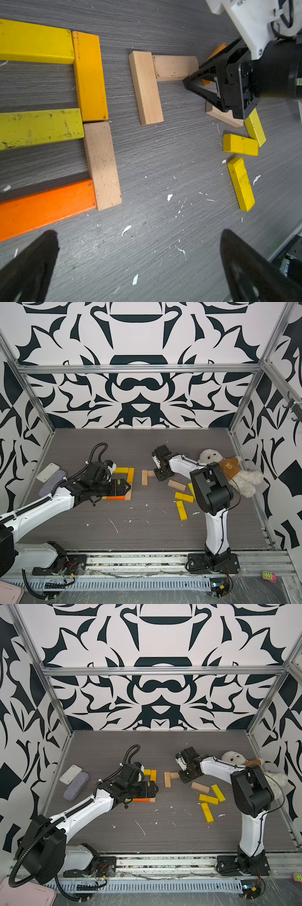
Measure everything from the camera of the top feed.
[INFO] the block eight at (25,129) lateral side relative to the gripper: Left.
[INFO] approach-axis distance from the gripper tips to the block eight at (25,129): 8.1 centimetres.
